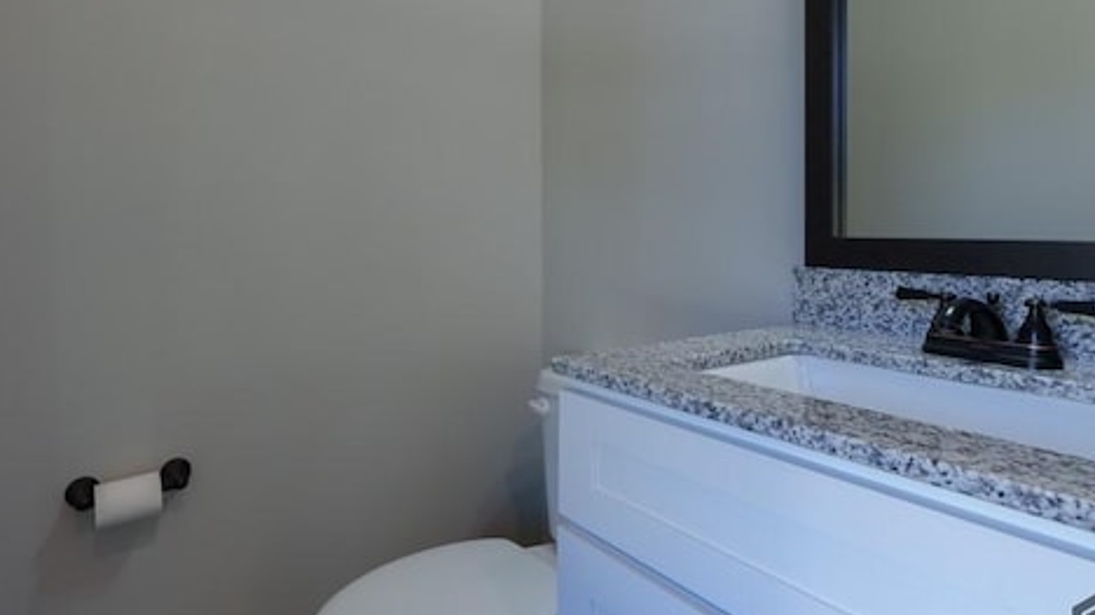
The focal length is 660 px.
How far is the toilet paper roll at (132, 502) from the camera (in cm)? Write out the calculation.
Endpoints: (93, 507), (163, 491)
Real size ~ 13.5 cm
Apparent size = sqrt((163 - 93)**2 + (507 - 491)**2) = 72 px
Distance from the camera = focal length * real size / apparent size = 660 * 13.5 / 72 = 123.8 cm
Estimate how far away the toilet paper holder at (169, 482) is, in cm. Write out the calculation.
Endpoints: (63, 498), (191, 472)
Real size ~ 26.2 cm
Apparent size = sqrt((191 - 63)**2 + (498 - 472)**2) = 131 px
Distance from the camera = focal length * real size / apparent size = 660 * 26.2 / 131 = 132.0 cm
